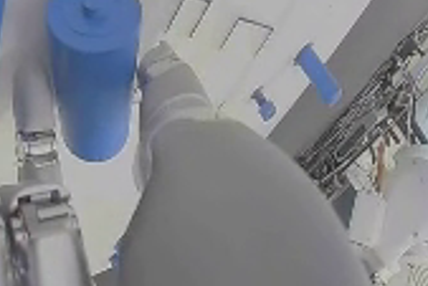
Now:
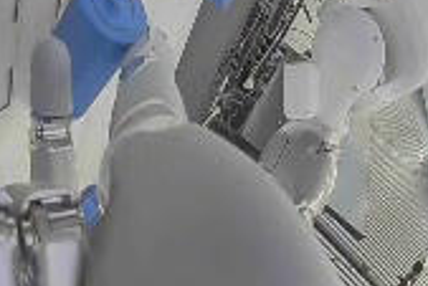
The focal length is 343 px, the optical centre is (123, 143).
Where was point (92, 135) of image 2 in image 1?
hidden
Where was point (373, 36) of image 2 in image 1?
out of view
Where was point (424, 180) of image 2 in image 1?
out of view
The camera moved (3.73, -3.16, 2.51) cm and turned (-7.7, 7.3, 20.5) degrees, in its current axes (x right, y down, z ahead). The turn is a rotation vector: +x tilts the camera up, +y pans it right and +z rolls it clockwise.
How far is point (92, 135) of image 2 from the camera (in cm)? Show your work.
Match in image 1: hidden, so can't triangulate
Estimated depth ≈ 28.1 cm
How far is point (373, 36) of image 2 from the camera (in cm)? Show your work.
Match in image 1: out of view, so can't triangulate
Estimated depth ≈ 27.4 cm
